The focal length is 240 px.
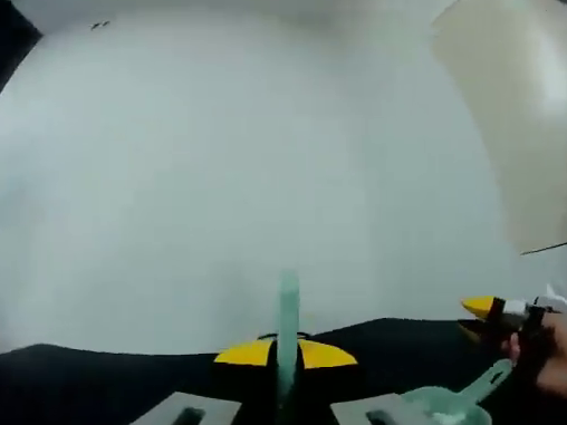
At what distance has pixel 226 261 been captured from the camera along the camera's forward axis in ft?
2.100

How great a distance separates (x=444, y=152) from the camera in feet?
1.759

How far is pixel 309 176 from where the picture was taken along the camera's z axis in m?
0.795

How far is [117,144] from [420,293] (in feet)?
3.487

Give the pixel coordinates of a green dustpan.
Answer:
[454,407]

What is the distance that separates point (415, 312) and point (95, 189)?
1.067 meters

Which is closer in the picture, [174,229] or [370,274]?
[174,229]

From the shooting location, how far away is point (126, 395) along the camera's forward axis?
234mm

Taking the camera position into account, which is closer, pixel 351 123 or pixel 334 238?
pixel 334 238

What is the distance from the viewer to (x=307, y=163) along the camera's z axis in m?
0.806

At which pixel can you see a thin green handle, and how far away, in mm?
(287, 324), 86 mm

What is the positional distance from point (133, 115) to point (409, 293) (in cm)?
109.1

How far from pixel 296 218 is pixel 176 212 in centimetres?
36.4

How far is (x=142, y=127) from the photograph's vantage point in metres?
0.642

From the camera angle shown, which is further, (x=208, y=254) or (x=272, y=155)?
(x=272, y=155)

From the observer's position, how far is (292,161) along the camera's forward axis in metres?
0.791

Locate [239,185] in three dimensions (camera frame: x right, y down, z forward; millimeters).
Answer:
(-134, -82, 708)

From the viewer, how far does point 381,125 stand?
2.571 ft

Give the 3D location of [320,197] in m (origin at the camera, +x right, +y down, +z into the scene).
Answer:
(0.125, -0.049, 0.787)
